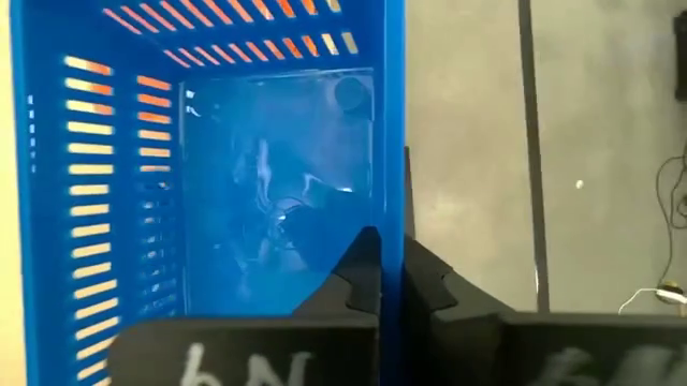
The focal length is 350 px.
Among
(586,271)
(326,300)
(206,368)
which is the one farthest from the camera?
(586,271)

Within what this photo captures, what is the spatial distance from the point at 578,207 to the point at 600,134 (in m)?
0.353

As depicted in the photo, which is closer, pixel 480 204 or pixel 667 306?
pixel 480 204

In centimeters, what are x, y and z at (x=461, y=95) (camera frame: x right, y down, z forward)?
(43.4, -36.1, 127.4)

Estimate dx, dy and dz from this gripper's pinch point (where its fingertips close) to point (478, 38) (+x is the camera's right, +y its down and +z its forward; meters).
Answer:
(0.507, -0.616, 1.213)

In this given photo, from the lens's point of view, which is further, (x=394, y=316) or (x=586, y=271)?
(x=586, y=271)

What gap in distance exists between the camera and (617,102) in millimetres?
1555

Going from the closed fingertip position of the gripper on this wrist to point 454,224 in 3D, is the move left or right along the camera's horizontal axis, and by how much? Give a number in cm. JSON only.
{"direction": "right", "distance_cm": 38.9}

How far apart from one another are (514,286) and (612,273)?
1.861 ft

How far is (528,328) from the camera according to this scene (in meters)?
0.034

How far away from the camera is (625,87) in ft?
5.152

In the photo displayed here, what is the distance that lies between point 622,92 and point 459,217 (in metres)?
1.051

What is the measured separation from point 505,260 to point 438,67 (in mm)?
763

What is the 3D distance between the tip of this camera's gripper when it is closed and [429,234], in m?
1.144

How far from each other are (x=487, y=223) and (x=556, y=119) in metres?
0.557

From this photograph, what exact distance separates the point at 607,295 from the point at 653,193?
0.563m

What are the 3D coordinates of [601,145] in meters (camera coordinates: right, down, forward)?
(1.141, -0.216, 1.519)

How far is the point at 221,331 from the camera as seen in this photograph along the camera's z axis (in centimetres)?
3.4

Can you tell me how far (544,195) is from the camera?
139.3 cm

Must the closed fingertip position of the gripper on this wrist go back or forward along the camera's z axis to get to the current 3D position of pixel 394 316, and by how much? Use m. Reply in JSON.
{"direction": "back", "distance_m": 0.032}

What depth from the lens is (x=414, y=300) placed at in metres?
0.064

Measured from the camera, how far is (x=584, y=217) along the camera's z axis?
147.2 centimetres

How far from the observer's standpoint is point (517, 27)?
1397mm

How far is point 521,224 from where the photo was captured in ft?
4.445

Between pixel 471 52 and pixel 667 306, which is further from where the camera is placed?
pixel 667 306

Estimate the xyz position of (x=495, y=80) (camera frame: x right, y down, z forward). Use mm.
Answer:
(588, -438, 1336)

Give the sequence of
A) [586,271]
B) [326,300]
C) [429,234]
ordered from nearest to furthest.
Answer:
[326,300] < [429,234] < [586,271]
